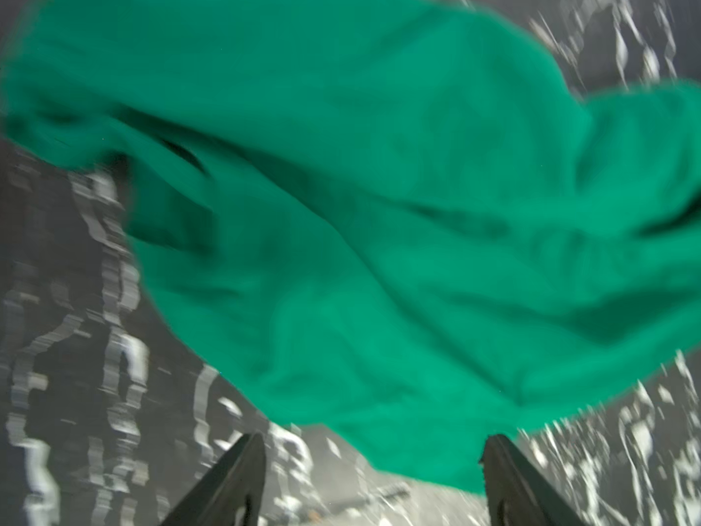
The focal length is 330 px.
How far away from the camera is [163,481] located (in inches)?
8.14

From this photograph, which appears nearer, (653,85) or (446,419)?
(446,419)

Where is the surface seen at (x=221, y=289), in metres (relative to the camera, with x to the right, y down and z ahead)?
(-0.077, 0.015, 0.207)

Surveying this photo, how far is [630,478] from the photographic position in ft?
0.714

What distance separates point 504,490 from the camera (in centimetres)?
7.8

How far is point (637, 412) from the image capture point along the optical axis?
0.728 ft

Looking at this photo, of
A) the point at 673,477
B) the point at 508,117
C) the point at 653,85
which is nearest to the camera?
the point at 508,117

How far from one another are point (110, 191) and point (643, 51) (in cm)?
40.3

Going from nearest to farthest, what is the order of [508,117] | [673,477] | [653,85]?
1. [508,117]
2. [673,477]
3. [653,85]

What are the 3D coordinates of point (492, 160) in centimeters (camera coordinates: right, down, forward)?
(8.9, -6.0, 20.0)

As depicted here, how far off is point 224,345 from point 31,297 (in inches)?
4.69

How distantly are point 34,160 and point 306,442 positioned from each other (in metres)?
0.234

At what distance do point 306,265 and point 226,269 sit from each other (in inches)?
1.92

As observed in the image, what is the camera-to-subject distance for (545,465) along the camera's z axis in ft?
0.709

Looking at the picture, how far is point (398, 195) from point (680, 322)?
0.210 metres

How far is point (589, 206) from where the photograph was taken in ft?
0.652

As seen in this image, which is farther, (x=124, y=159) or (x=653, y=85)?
(x=653, y=85)

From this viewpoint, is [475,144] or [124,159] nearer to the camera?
[475,144]

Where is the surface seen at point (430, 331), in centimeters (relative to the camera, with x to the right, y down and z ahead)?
(5.1, 4.1, 20.6)

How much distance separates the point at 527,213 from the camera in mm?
201

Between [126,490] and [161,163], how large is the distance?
0.596ft

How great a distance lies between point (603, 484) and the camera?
0.710 ft

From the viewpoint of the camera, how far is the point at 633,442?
22.0 cm
